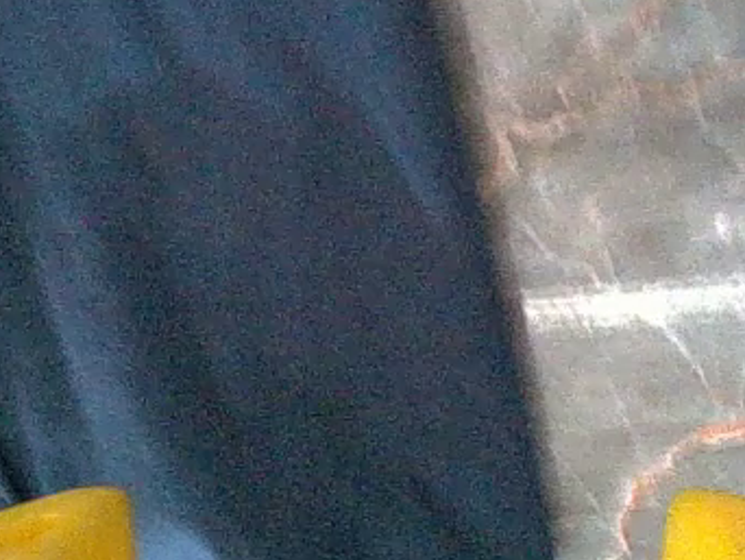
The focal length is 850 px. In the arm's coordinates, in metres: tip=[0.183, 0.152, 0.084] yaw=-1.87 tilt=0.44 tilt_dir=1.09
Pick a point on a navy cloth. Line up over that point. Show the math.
Navy cloth: pixel (79, 171)
Going straight down, the gripper lands at: (567, 270)
Gap right in the image ~ -0.105 m
Gap up in the image ~ 0.007 m
Image right, in the arm's axes = (cos(yaw), sin(yaw)) = (cos(-1.87), sin(-1.87)) = (-0.295, -0.956)
Image up, in the arm's axes = (-sin(yaw), cos(yaw)) = (0.956, -0.295)
Move = gap right * image right + gap up * image up = -0.105 * (-0.295, -0.956) + 0.007 * (0.956, -0.295) = (0.038, 0.098) m
Goal = tip + move = (0.183, 0.152) + (0.038, 0.098) = (0.221, 0.250) m
Distance to move = sqrt(0.038**2 + 0.098**2) = 0.105 m
Lined up to begin with (within 0.02 m)? 0.105 >= 0.02, so no
